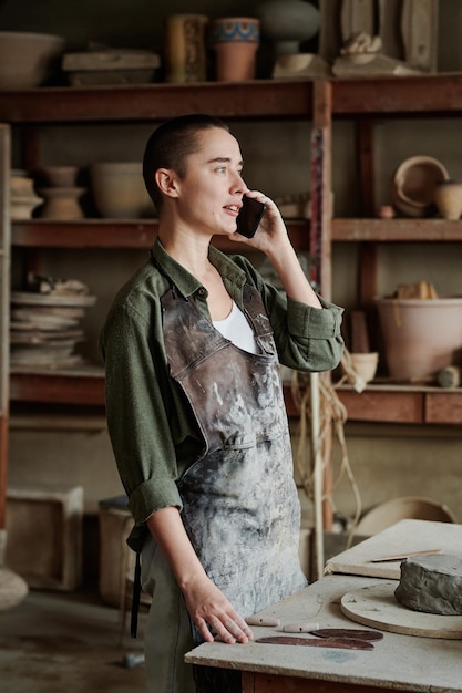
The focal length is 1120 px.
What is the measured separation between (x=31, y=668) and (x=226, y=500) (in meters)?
2.63

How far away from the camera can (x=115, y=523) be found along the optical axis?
517 cm

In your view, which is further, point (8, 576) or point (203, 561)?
point (8, 576)

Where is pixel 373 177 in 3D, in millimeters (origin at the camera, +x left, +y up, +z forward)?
(-674, 797, 5301)

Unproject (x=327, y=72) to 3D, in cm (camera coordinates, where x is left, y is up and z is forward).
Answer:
(-42, 120, 490)

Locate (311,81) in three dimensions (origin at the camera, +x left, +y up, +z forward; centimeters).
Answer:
(-35, 114, 481)

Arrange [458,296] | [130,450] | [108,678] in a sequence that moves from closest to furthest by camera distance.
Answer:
[130,450] → [108,678] → [458,296]

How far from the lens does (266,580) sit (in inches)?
85.4

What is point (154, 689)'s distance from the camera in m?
2.04

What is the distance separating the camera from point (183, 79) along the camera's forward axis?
5.11 metres

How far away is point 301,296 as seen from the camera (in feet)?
7.50

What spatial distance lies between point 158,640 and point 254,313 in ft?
2.18

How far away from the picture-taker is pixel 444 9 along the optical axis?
513 centimetres

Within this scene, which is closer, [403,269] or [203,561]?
[203,561]

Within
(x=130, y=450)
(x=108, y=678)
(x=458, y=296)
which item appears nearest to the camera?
(x=130, y=450)

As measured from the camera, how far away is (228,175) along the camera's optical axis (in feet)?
7.07

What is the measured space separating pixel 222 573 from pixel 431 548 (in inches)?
20.6

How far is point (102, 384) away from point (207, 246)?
3.01m

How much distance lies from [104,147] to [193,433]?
3.88 m

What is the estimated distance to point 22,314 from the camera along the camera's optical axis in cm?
529

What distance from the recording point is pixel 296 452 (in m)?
5.41

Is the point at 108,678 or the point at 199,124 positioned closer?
the point at 199,124

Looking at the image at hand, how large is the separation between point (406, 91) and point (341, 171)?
0.69 meters
